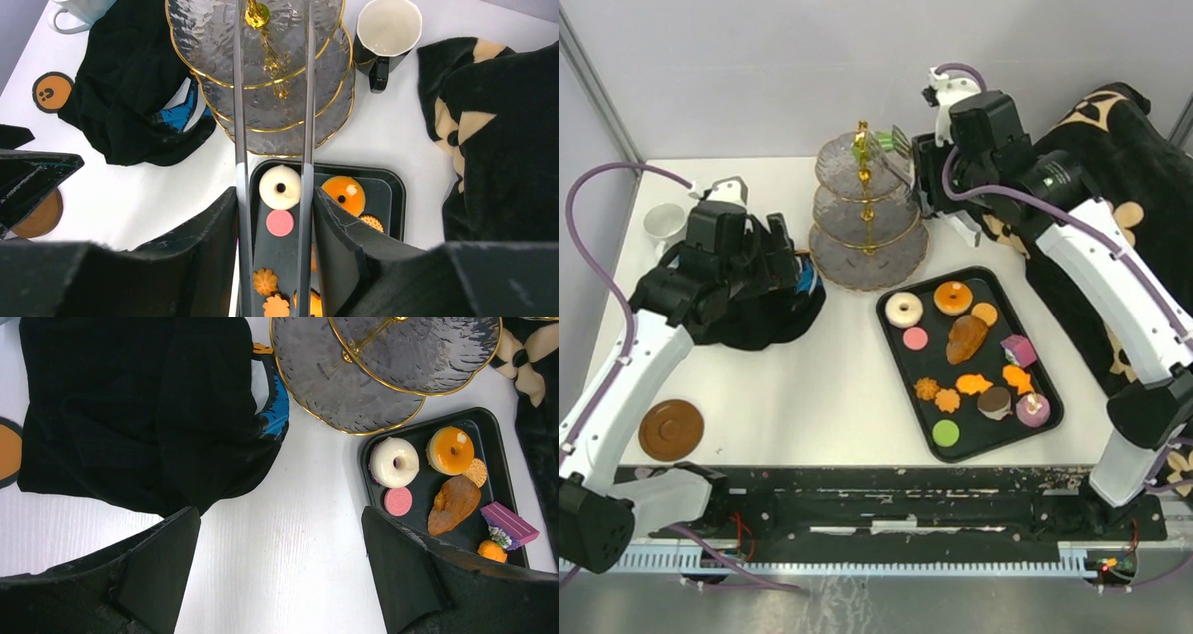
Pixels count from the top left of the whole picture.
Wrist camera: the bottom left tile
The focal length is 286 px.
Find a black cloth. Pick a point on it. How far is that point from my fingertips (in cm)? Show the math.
Where the fingertips would meet: pixel (280, 512), depth ~ 14.9 cm
Black cloth: pixel (131, 416), depth ~ 28.5 cm
Forward = object depth - fingertip depth = 28.5 - 14.9 = 13.6 cm
Right of the fingertips ~ -15.2 cm
Down from the fingertips ~ -7.9 cm
Distance = sqrt(forward**2 + right**2 + down**2) = sqrt(13.6**2 + (-15.2)**2 + (-7.9)**2) = 21.9 cm
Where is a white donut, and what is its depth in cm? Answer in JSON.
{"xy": [394, 461], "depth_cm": 39.6}
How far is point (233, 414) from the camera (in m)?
0.264
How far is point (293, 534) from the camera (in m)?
0.379
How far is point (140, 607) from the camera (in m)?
0.087
